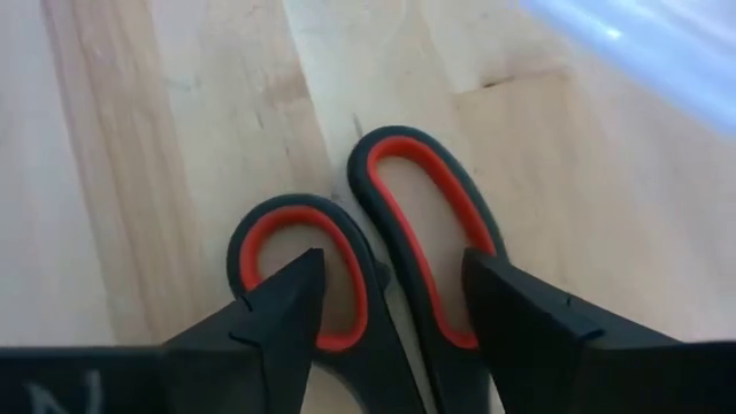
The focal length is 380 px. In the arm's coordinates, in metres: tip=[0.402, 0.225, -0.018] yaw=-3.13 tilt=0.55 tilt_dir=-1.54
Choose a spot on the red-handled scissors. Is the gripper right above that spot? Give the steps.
Red-handled scissors: at (391, 230)
Spot straight below the gripper: (403, 271)
Gap right in the image: about -0.004 m
Gap up in the image: about 0.010 m
Image right, in the arm's axes = (cos(yaw), sin(yaw)) = (cos(-3.13), sin(-3.13)) = (-1.000, -0.012)
Image up, in the arm's axes = (-sin(yaw), cos(yaw)) = (0.012, -1.000)
Move = gap right * image right + gap up * image up = -0.004 * (-1.000, -0.012) + 0.010 * (0.012, -1.000) = (0.004, -0.010) m
New position = tip + move = (0.402, 0.225) + (0.004, -0.010) = (0.406, 0.215) m
Length of the move = sqrt(0.004^2 + (-0.010)^2) = 0.011 m
Lined up (within 0.02 m)? 0.011 < 0.02, so yes
